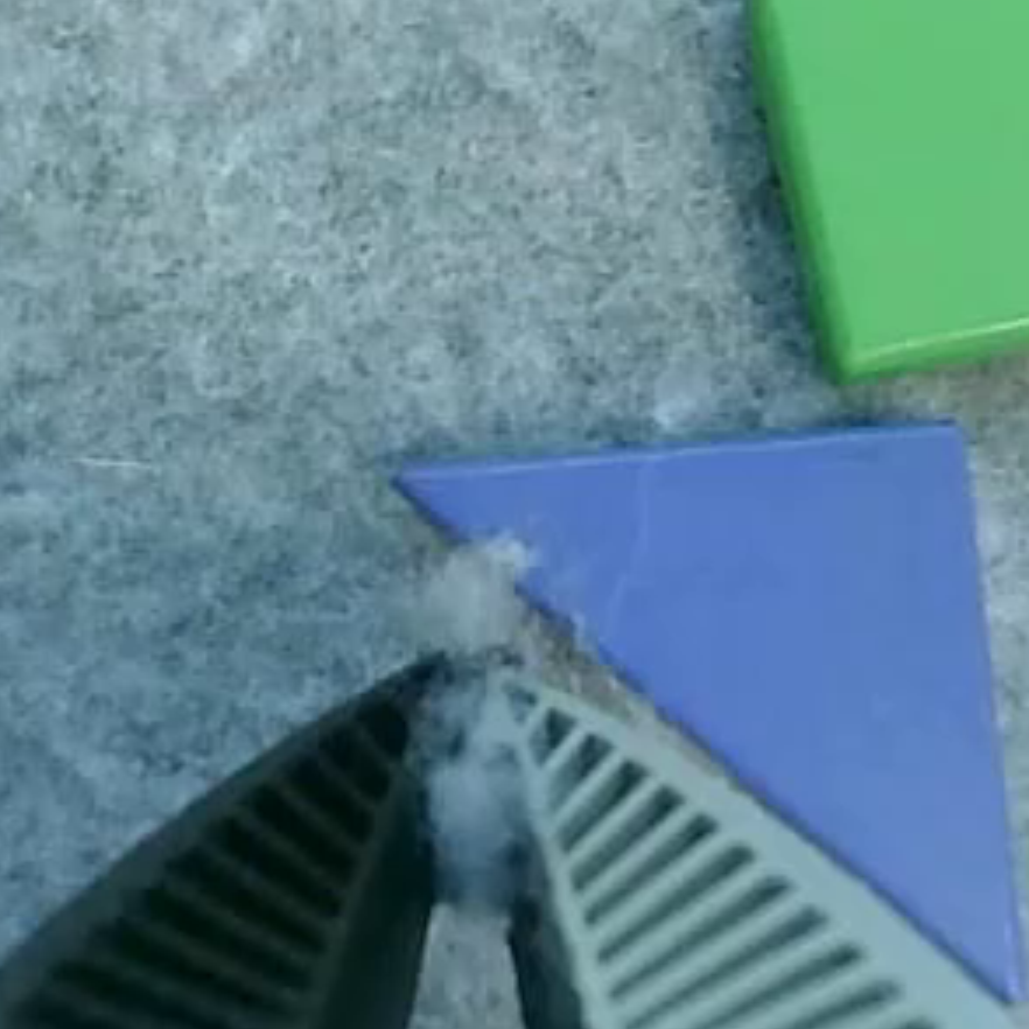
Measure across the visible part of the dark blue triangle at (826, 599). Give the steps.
Physical span ≈ 3.2 cm
Opposite edges: (702, 744), (960, 444)
Span in the image = √((960 − 702)² + (744 − 444)²) = 396 px
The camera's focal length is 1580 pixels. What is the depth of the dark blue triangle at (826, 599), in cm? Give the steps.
Distance = focal length × physical span ÷ span in the image = 1580 × 3.2 ÷ 396 = 12.8 cm
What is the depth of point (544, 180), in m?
0.142
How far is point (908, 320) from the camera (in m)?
0.128
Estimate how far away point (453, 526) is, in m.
0.130
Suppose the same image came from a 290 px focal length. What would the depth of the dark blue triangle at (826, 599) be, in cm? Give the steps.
Distance = focal length × physical span ÷ span in the image = 290 × 3.2 ÷ 396 = 2.3 cm
